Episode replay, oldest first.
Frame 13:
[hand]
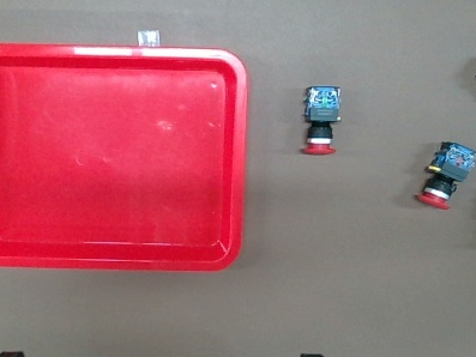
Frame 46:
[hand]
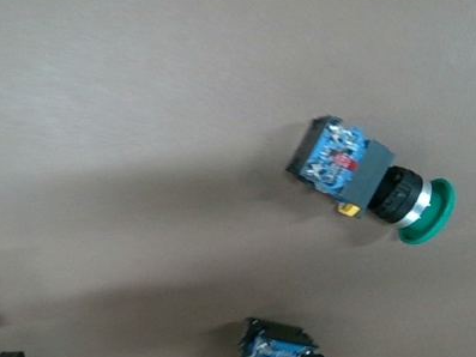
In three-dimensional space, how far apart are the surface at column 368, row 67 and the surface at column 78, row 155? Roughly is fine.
163 mm.
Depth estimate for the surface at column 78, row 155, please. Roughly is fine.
236 mm.
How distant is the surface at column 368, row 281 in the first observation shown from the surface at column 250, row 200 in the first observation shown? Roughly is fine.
193 mm.
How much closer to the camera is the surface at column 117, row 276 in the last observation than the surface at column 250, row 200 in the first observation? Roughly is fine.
342 mm.
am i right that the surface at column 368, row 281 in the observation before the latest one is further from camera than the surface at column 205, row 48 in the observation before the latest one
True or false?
True.
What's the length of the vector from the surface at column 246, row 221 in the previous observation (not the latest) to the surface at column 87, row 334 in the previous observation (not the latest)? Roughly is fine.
261 mm.
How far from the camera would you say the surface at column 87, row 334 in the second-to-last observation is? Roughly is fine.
596 mm.
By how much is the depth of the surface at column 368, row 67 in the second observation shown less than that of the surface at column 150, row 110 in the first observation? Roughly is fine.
293 mm.
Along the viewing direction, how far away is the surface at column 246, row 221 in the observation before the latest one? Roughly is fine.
591 mm.
